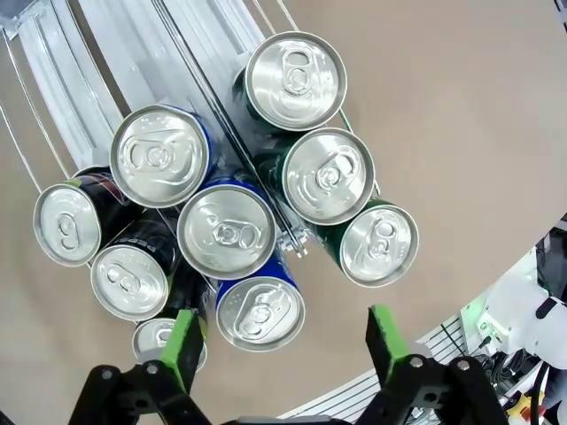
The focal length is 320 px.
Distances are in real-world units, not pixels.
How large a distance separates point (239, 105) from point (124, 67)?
0.117 m

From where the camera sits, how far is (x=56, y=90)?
0.238 m

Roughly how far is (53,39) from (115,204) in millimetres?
207

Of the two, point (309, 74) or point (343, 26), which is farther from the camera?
point (343, 26)

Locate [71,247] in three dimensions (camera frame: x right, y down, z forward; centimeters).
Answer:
(-13.2, 2.0, 16.7)

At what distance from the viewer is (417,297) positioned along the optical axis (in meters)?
0.372

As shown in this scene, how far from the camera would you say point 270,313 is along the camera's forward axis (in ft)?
0.584

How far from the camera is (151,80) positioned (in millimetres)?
255

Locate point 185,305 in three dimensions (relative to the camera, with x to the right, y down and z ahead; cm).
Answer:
(-6.8, 6.2, 20.7)

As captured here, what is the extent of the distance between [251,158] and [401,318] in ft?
0.891

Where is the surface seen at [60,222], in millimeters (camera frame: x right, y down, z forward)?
(-137, 5, 163)

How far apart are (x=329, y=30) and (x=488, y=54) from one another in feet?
0.715

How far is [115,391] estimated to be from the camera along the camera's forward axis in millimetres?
80

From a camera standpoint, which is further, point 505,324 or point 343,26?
point 505,324

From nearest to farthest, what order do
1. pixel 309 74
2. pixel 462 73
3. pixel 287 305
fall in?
1. pixel 309 74
2. pixel 287 305
3. pixel 462 73

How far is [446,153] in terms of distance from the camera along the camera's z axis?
32.9cm

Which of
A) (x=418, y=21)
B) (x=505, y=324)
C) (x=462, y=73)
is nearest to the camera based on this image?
(x=418, y=21)

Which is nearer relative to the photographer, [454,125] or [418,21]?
[418,21]

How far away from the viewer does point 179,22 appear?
24.6 cm

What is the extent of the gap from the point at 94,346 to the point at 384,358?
1.154 feet

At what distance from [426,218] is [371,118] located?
0.438ft

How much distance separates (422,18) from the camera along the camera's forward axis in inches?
11.23

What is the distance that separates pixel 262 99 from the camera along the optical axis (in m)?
0.152
